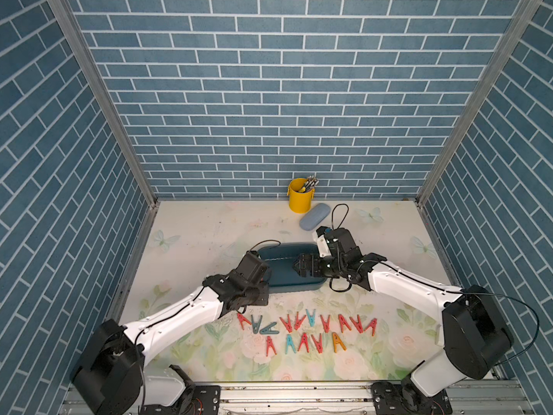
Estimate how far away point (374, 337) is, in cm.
86.4
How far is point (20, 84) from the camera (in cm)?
61.8
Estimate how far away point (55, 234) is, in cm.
71.9
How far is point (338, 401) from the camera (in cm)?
76.6
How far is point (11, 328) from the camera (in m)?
0.60
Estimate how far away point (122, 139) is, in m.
1.01
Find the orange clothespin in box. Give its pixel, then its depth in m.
(335, 338), 0.851 m
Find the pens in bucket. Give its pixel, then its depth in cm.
(311, 181), 105.9 cm
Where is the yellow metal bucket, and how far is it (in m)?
(299, 202), 1.160 m
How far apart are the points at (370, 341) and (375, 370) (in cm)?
7.9
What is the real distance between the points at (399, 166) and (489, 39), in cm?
45.8
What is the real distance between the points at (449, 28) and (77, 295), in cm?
128.1
